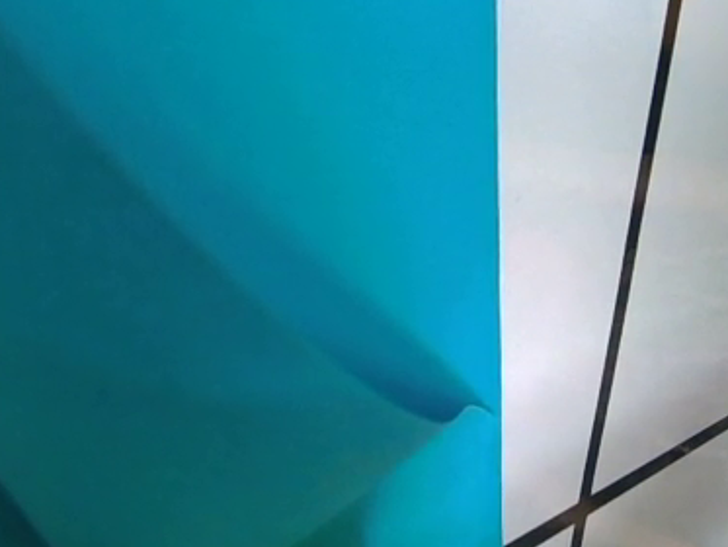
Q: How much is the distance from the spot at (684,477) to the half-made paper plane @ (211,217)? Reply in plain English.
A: Going straight from the spot at (684,477) to the half-made paper plane @ (211,217) covers 0.135m.
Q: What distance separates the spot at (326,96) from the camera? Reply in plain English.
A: In this image, the depth of the spot at (326,96) is roughly 0.071m.
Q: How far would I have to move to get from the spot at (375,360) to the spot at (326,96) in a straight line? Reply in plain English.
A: The direct distance between the spot at (375,360) and the spot at (326,96) works out to 0.028m.
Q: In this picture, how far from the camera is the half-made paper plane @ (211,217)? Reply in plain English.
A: The range from the camera to the half-made paper plane @ (211,217) is 0.065m.
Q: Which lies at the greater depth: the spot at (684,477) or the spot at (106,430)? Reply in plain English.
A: Of the spot at (684,477) and the spot at (106,430), the one sitting further away is the spot at (684,477).
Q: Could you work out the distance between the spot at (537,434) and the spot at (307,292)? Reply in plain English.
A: The Euclidean distance from the spot at (537,434) to the spot at (307,292) measures 0.054m.
